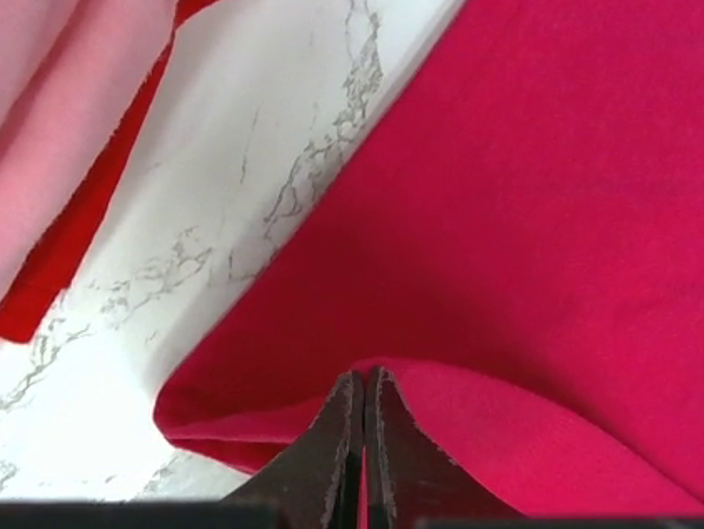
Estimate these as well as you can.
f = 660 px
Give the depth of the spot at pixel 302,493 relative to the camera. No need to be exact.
8 centimeters.
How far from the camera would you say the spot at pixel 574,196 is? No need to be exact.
24 centimeters or so.
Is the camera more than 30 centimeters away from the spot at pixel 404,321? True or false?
false
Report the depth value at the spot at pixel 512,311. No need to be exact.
About 24 centimeters from the camera.
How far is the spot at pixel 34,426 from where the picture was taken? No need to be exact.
Approximately 19 centimeters.
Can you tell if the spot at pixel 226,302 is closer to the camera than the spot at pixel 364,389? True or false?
false
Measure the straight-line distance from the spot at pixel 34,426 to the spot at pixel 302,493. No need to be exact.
Close to 15 centimeters.
